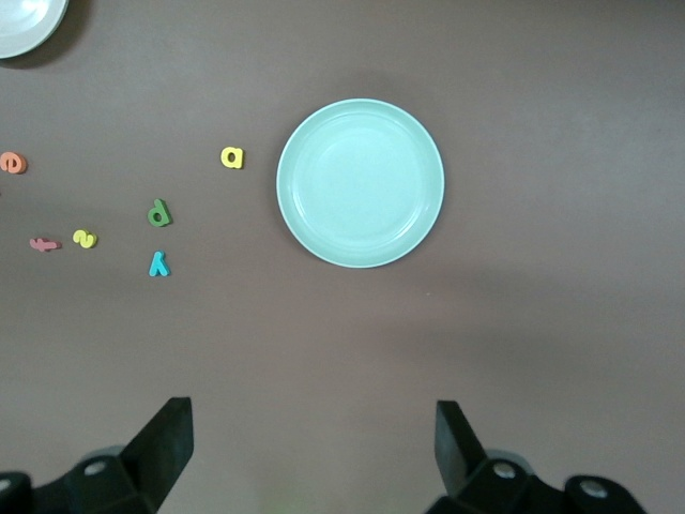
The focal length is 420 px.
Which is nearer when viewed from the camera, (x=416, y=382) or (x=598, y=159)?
(x=598, y=159)

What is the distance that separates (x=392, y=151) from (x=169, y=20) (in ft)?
0.979

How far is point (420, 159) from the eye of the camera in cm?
49.4

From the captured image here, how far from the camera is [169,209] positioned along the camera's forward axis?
20.65 inches

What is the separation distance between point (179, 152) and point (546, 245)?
48.0 centimetres

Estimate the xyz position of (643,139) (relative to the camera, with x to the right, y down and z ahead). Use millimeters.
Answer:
(367, -146, 504)

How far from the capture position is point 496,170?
0.512m

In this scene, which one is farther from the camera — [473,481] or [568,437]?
[568,437]

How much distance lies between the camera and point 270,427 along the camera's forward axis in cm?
59.8

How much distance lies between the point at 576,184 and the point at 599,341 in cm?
22.0

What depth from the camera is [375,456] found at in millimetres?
609

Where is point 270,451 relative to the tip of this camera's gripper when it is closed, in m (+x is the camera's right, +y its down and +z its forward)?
(-0.100, 0.224, 0.444)

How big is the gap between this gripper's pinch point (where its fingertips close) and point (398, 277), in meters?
0.391

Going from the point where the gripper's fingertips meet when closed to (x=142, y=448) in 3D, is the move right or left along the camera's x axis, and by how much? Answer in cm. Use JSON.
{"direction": "left", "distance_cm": 4.6}

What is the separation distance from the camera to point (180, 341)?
22.31 inches

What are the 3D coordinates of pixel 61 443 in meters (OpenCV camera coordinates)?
(-0.419, 0.273, 0.606)

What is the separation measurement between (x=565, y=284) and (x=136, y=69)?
0.601 metres

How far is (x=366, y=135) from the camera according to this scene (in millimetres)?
492

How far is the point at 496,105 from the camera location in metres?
0.495

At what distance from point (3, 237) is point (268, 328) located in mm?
362

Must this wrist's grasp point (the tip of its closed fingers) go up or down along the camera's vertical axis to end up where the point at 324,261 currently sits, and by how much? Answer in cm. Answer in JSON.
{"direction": "up", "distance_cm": 5.6}

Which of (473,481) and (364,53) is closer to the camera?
(473,481)

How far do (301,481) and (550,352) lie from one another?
40.9cm

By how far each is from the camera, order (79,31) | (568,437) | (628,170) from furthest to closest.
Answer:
1. (568,437)
2. (628,170)
3. (79,31)

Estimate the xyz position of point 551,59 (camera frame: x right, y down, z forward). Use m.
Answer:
(0.243, -0.235, 0.483)

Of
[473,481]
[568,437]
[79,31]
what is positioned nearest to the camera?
[473,481]

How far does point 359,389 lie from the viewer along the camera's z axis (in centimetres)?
58.3
